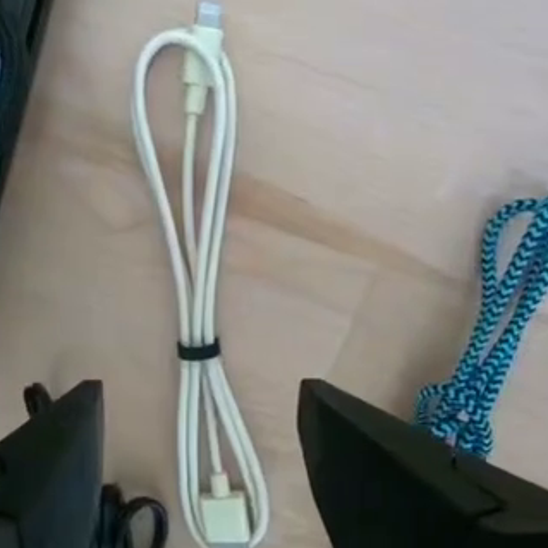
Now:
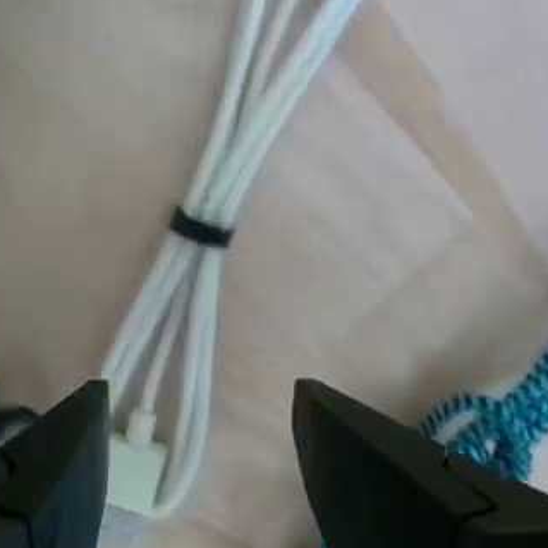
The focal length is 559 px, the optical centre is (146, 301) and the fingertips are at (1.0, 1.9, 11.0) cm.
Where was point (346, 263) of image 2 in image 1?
[304, 330]
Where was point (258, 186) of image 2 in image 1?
[221, 308]
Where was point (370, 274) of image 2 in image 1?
[325, 329]
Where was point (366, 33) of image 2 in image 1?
[242, 192]
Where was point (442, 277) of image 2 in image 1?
[377, 312]
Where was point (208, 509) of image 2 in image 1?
[297, 525]
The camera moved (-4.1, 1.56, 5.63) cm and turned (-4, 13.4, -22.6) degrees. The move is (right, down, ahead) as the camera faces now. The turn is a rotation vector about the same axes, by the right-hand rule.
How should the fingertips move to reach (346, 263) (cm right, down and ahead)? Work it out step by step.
Same point in image 1: (304, 330)
Lens distortion: small
Corrected for the turn = (304, 330) rotated by (4, -13.4, 22.6) degrees = (157, 323)
Disparity in x = 157 - 346 = -189 px
Pixels from centre = 157 - 146 = 11 px
Depth = (focal length * move right - pixels from centre * move ahead) / disparity = (559 * (-4.1) - 11 * 5.63) / (-189) = (-2291.9 - 61.93) / (-189) = -2353.83 / (-189) = 12.5 cm
Right of the camera = (x - centre x) * depth / focal length = (346 - 146) * 12.5 / 559 = 4.5 cm
Down from the camera = (y - centre y) * depth / focal length = (263 - 301) * 12.5 / 559 = -0.8 cm
From the fingertips = (right, down, depth) - fingertips = (4.5, -0.8, 12.5) - (1.0, 1.9, 11.0) = (3.5, -2.7, 1.5) cm
Between the fingers? no
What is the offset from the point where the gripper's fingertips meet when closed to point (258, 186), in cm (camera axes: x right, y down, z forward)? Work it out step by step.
Same point in image 1: (221, 308)
Lens distortion: small
Corrected for the turn = (221, 308) rotated by (4, -13.4, 22.6) degrees = (92, 273)
Disparity in x = 92 - 258 = -166 px
Pixels from centre = 92 - 146 = -54 px
Depth = (focal length * move right - pixels from centre * move ahead) / disparity = (559 * (-4.1) - (-54) * 5.63) / (-166) = (-2291.9 - (-304.02)) / (-166) = -1987.88 / (-166) = 12.0 cm
Right of the camera = (x - centre x) * depth / focal length = (258 - 146) * 12.0 / 559 = 2.4 cm
Down from the camera = (y - centre y) * depth / focal length = (186 - 301) * 12.0 / 559 = -2.5 cm
From the fingertips = (right, down, depth) - fingertips = (2.4, -2.5, 12.0) - (1.0, 1.9, 11.0) = (1.4, -4.4, 1.0) cm
Between the fingers? no
